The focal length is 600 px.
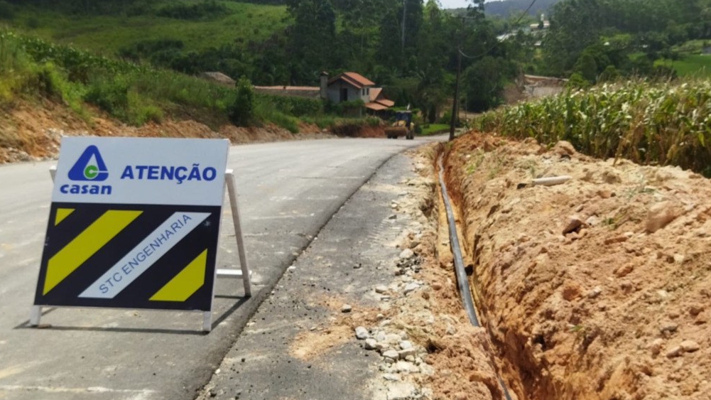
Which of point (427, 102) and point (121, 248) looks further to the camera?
point (427, 102)

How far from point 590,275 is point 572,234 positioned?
3.73ft

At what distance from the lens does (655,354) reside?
3.68m

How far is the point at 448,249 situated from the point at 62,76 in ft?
54.2

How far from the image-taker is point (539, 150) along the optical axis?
40.6 ft

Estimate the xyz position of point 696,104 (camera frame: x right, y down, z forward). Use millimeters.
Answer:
(4805, -1341, 8420)

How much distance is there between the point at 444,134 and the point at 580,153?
53.2 meters

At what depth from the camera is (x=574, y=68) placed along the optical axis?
29.7 m

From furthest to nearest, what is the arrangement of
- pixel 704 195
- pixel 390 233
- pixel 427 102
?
pixel 427 102, pixel 390 233, pixel 704 195

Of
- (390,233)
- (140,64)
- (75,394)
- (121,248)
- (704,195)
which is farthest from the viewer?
(140,64)

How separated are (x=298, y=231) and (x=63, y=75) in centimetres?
1671

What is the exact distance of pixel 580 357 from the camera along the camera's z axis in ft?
14.2

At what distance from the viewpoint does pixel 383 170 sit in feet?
53.2

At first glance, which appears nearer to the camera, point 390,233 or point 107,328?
point 107,328

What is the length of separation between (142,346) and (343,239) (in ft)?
12.3

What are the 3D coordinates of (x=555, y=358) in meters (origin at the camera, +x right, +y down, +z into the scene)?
(1.55, 1.23, 4.64)

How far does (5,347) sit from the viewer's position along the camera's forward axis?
4.02 metres

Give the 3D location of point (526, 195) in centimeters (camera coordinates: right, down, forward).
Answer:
(238, -6, 832)

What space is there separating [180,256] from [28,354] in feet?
3.75

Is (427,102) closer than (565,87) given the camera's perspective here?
No

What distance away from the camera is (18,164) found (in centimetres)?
1326

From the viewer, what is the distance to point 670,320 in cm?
380

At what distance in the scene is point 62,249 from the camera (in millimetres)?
4211
